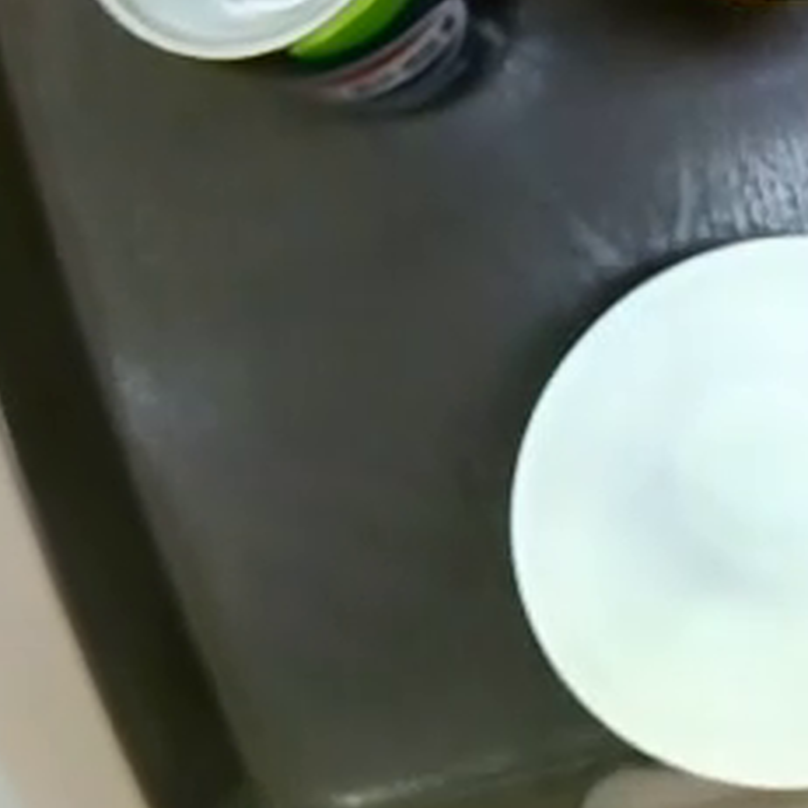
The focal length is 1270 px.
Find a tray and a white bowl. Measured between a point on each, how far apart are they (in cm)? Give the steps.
Tray: pixel (271, 323), depth ≈ 29.4 cm
White bowl: pixel (799, 477), depth ≈ 24.8 cm
Offset across the image ≈ 12.1 cm
Depth offset = 29.4 - 24.8 = 4.6 cm
Total distance = √(offset across the image² + depth offset²) = √(12.1² + 4.6²) = 12.9 cm
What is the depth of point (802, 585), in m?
0.250
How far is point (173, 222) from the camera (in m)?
0.291
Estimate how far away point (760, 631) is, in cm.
25.0
